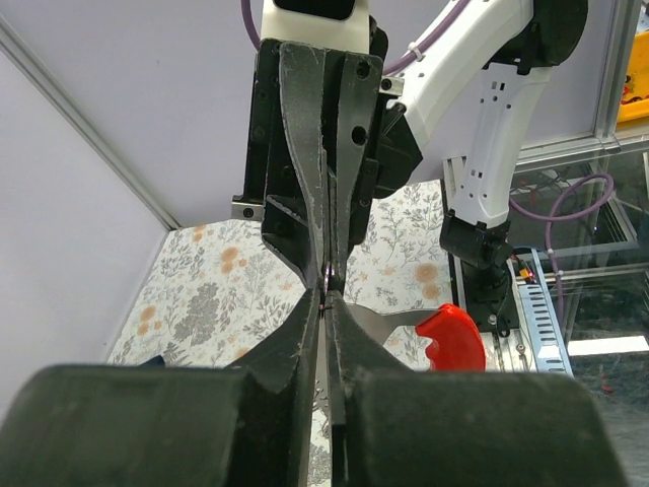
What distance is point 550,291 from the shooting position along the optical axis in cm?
58.6

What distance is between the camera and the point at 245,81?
29.91 inches

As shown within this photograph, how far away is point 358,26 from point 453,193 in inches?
24.70

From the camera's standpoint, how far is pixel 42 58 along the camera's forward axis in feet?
2.51

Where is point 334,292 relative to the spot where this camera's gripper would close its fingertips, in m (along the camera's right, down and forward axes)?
(0.006, -0.003, -0.008)

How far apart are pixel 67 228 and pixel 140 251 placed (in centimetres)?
19.6

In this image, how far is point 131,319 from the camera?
2.878 ft

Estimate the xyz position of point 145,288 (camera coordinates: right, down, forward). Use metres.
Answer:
(-0.430, 0.094, 0.931)

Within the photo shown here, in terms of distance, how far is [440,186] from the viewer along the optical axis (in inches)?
31.69

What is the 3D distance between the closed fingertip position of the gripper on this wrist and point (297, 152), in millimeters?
66

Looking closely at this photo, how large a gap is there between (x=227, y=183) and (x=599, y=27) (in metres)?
0.78

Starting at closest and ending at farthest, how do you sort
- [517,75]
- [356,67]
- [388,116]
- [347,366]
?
[347,366] → [356,67] → [388,116] → [517,75]

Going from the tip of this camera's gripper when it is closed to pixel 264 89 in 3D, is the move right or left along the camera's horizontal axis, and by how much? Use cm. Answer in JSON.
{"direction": "left", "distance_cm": 2.7}

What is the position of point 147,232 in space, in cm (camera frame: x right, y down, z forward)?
(-46.5, -4.2, 101.8)

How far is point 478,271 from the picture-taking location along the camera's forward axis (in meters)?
0.59

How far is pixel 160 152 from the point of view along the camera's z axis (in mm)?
913

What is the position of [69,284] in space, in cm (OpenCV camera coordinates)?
(-52.4, 7.3, 79.4)

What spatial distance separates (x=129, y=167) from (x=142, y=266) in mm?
244

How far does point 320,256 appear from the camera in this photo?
0.15m

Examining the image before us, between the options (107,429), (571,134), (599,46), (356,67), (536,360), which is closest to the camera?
(107,429)

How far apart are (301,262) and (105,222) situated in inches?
34.48

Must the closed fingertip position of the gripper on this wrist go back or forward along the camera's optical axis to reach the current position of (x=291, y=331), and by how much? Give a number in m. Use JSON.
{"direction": "back", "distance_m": 0.048}

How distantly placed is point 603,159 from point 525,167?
0.13 m

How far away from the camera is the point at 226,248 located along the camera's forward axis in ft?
3.02

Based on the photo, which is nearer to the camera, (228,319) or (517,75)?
(517,75)

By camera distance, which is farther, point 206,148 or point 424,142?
point 206,148

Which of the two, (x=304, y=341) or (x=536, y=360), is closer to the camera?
(x=304, y=341)
